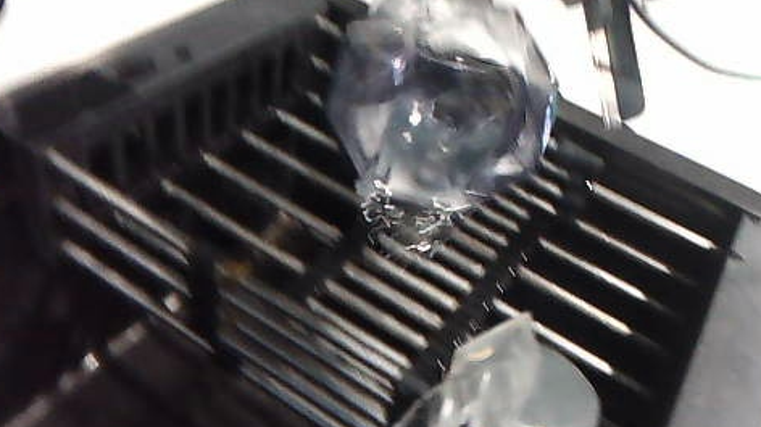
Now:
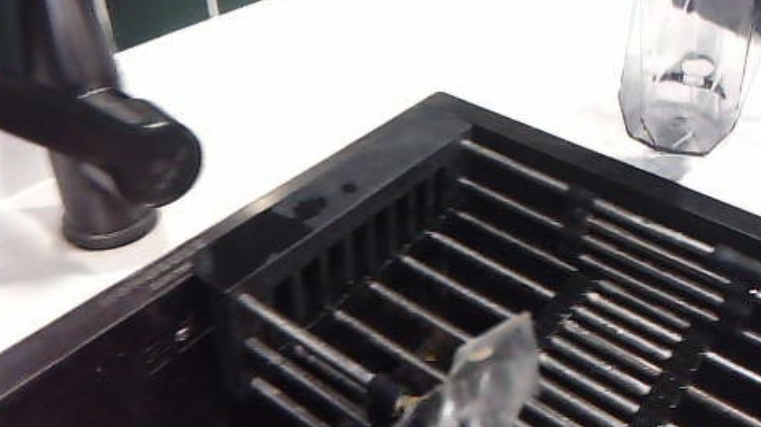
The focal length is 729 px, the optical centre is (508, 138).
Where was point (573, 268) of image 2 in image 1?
hidden
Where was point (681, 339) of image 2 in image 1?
[518, 228]
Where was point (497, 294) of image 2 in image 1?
[347, 179]
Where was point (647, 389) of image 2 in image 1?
[482, 272]
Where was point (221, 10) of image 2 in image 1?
out of view
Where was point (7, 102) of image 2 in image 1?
out of view
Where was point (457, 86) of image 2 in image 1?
out of view
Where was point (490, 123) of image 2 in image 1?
[348, 3]
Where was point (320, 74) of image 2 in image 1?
out of view
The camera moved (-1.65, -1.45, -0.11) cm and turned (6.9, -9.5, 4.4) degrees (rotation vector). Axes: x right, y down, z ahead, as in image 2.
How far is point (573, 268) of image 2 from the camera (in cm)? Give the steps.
Same point in image 1: hidden, so can't triangulate
Depth by eye ≈ 49.5 cm
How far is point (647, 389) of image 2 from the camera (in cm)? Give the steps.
Same point in image 1: (482, 272)
Lens distortion: small
Corrected for the turn = (482, 272) rotated by (-6.9, 9.5, -4.4) degrees = (619, 364)
Shift in x = 619 - 647 = -28 px
Pixels from centre = 619 - 508 = 111 px
Depth = (focal length * move right - pixels from centre * move ahead) / shift = (729 * (-1.65) - 111 * (-0.11)) / (-28) = (-1202.85 - (-12.21)) / (-28) = -1190.64 / (-28) = 42.5 cm
